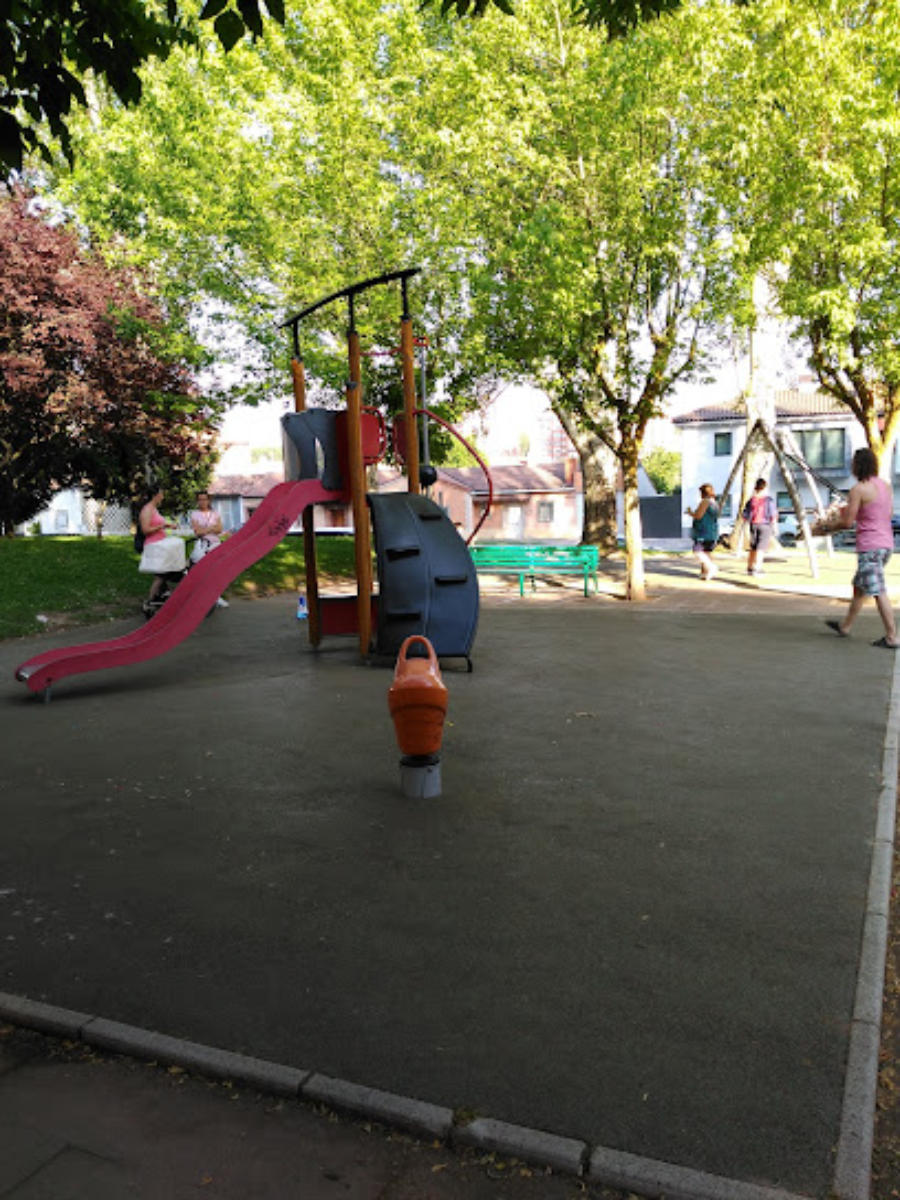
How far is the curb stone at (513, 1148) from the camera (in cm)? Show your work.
Edge pixels: (455, 1128), (584, 1161)
True span ≈ 36.6 cm
Span in the image = sqrt((584 - 455)^2 + (1161 - 1128)^2) = 133 px
Focal length ≈ 950 px
Distance from the camera = focal length * true span / span in the image = 950 * 36.6 / 133 = 261.4 cm
